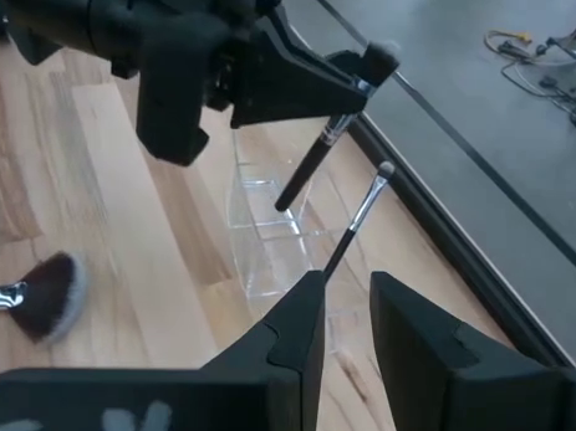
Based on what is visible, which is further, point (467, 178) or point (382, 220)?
point (467, 178)

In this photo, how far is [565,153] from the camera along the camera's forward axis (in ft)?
6.79

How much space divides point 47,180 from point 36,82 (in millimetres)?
137

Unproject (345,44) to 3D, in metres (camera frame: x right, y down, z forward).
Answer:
(0.338, -1.012, 2.374)

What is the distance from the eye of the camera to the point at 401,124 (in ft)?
6.48

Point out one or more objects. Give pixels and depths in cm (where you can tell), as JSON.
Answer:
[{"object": "slim black makeup brush", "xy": [330, 124], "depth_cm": 23.3}, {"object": "small clear holder", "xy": [270, 239]}]

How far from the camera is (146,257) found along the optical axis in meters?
0.32

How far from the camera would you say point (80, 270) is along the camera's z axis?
0.986ft

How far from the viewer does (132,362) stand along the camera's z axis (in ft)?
0.88

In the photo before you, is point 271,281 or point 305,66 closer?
point 305,66

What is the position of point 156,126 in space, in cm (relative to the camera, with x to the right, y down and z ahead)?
(-5.9, -4.0, 18.4)

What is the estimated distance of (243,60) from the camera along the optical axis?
20.6 cm

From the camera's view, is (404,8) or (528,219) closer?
(528,219)

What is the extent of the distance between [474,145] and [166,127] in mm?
2058

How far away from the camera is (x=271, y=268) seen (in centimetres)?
33.3

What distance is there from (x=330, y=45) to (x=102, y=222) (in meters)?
2.26

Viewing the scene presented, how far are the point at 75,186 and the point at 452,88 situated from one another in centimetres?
234.5

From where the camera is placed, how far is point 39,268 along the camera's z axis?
0.951ft
